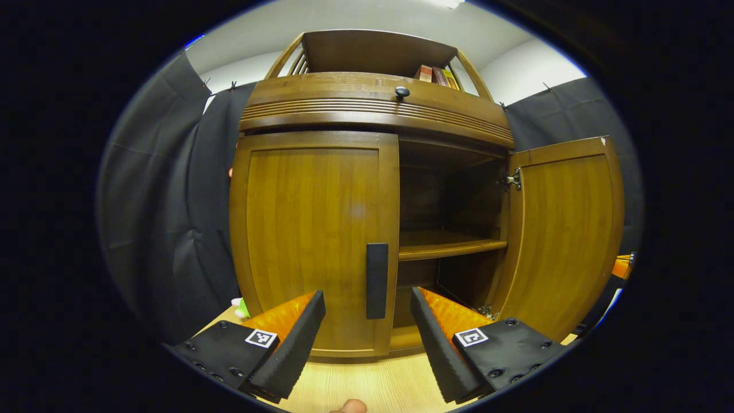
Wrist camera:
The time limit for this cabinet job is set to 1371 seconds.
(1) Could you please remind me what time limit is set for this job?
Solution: The time limit for this job is 1371 seconds.
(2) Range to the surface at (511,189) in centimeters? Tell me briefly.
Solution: Looks like 35.8 centimeters.
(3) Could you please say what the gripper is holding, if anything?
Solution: Nothing.
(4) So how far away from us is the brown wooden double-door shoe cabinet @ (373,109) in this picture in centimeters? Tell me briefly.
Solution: Approximately 27.0 centimeters.
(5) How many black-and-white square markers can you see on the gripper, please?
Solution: Two.
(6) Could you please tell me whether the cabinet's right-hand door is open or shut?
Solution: It is open.
